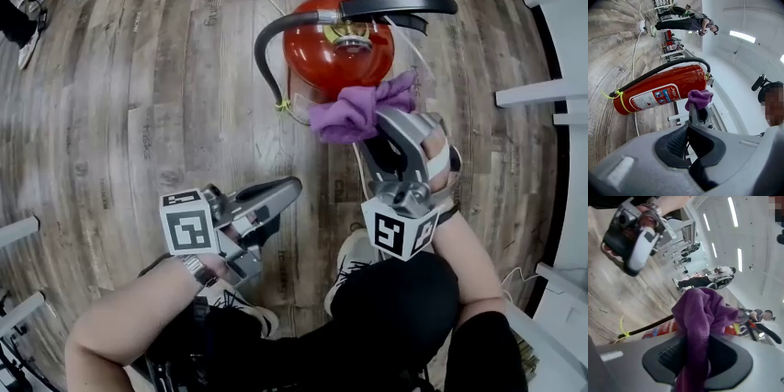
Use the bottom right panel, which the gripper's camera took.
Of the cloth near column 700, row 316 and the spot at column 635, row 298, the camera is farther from the spot at column 635, row 298.
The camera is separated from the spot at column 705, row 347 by 84mm.
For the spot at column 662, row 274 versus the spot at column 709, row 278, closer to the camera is the spot at column 662, row 274.
